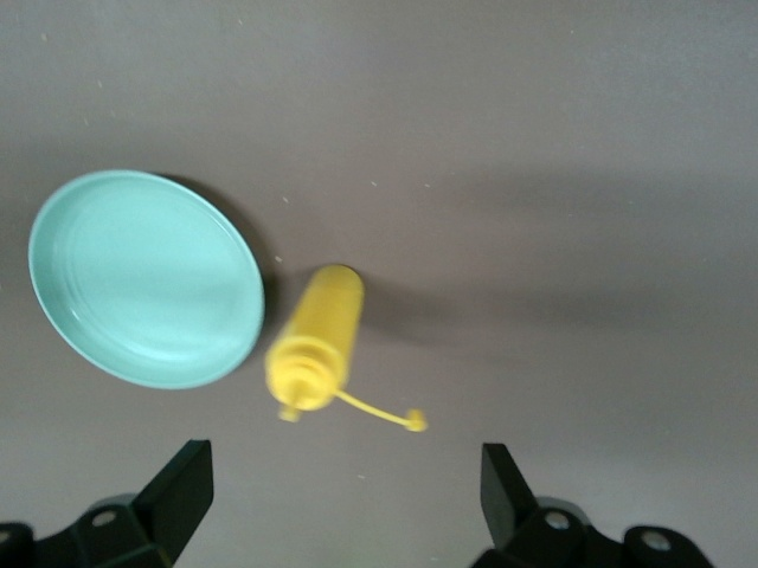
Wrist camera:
Would the mint-green plate at [146, 278] survive a crop that discards the left half of the image?
[A] yes
[B] no
[B] no
To push the mint-green plate at [146, 278] aside, should the gripper travel along the left or right part of the frame?
[A] left
[B] right
[A] left
